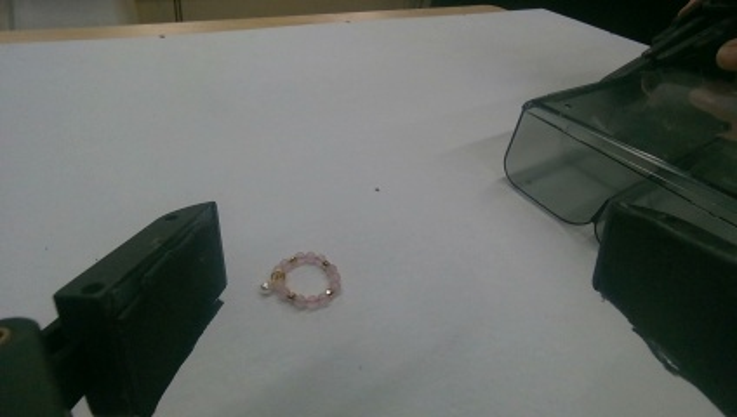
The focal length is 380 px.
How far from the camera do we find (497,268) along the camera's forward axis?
17.5 cm

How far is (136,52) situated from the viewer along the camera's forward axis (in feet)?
1.010

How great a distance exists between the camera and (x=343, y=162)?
0.736 feet

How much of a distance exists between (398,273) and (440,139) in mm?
127

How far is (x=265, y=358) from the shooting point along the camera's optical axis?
129 millimetres

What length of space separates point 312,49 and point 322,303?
0.950ft

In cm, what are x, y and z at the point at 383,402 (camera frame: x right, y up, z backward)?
(0.5, -6.3, -12.3)

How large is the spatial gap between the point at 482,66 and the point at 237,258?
1.084 ft

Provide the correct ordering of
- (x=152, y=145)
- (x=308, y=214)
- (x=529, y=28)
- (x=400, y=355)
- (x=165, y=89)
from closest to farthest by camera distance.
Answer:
(x=400, y=355) → (x=308, y=214) → (x=152, y=145) → (x=165, y=89) → (x=529, y=28)

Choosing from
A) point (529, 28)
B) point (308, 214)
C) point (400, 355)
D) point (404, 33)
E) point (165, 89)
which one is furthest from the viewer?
point (529, 28)

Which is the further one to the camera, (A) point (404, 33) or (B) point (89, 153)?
(A) point (404, 33)

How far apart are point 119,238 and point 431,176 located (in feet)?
0.530

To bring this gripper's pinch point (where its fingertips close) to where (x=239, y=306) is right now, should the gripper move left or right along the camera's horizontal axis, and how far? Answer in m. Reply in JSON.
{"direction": "left", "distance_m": 0.059}

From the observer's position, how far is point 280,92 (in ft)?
0.932

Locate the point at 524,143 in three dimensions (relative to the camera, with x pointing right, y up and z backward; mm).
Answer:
(89, 37, -215)

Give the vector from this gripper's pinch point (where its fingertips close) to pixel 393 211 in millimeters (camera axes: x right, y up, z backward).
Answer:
(3, 6, -83)

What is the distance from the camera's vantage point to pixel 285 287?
15.2cm

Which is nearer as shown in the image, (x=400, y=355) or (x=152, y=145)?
(x=400, y=355)

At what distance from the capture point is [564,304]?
16.3 cm

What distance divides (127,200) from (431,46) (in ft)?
1.156

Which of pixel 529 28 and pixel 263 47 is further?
pixel 529 28

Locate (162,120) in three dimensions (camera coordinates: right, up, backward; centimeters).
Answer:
(-12.9, 5.5, -23.6)

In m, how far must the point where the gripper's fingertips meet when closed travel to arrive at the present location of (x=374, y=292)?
0.051

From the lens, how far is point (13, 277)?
0.459 ft

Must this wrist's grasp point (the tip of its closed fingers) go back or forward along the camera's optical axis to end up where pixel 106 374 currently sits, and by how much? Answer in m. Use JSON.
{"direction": "back", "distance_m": 0.057}

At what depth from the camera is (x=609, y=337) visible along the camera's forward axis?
0.153 meters

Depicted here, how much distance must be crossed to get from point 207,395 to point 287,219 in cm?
8.4
